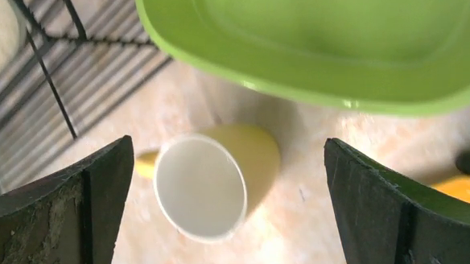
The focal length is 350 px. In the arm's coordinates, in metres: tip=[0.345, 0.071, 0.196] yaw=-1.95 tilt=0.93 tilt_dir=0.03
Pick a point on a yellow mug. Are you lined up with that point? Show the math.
Yellow mug: pixel (212, 169)
Spot straight below the gripper: (328, 110)
Error right in the picture ≈ -0.089 m
Error up in the picture ≈ -0.052 m
Picture right, in the arm's axes = (cos(yaw), sin(yaw)) = (cos(-1.95), sin(-1.95)) = (-0.370, -0.929)
Picture up, in the arm's axes = (-sin(yaw), cos(yaw)) = (0.929, -0.370)
Move = error right · picture right + error up · picture up = -0.089 · (-0.370, -0.929) + (-0.052) · (0.929, -0.370) = (-0.015, 0.102) m
Goal = tip + move = (0.345, 0.071) + (-0.015, 0.102) = (0.330, 0.173) m
Length of the move = √((-0.015)² + 0.102²) = 0.103 m
Lined up (within 0.02 m)? 0.103 ≥ 0.02, so no
